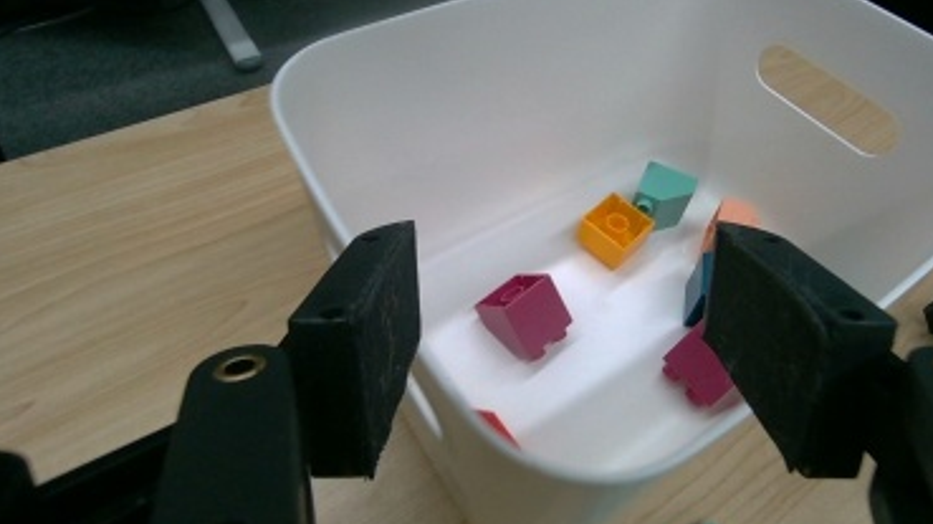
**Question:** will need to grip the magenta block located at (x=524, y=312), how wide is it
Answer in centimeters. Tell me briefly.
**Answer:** About 3.7 centimetres.

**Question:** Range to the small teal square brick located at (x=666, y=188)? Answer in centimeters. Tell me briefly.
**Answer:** 32.5 centimetres.

